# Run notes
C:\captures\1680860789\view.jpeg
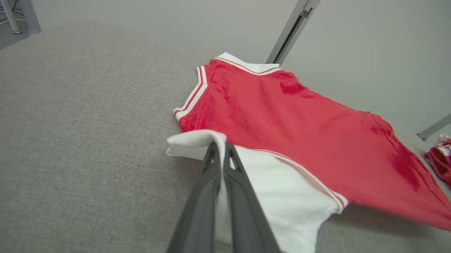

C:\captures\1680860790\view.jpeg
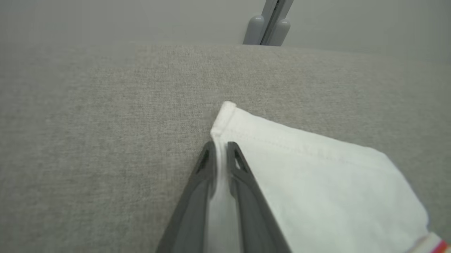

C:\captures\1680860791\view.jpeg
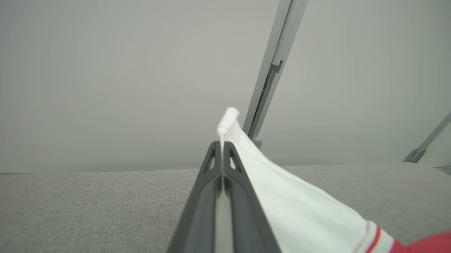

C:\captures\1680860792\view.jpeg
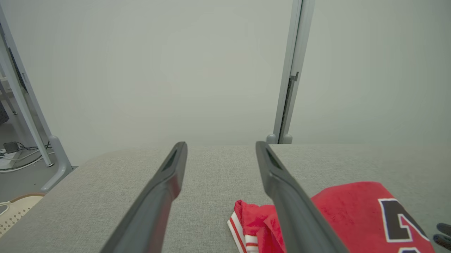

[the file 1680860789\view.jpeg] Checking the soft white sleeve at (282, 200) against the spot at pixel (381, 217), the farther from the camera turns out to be the spot at pixel (381, 217).
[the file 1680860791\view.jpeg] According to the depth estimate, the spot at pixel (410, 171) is 18 in from the camera.
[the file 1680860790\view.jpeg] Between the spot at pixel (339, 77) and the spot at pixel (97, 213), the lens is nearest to the spot at pixel (97, 213).
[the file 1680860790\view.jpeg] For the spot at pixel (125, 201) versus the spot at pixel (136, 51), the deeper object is the spot at pixel (136, 51).
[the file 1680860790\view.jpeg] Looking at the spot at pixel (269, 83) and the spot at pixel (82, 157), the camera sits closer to the spot at pixel (82, 157).
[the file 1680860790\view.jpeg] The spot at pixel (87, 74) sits 4 in from the camera.
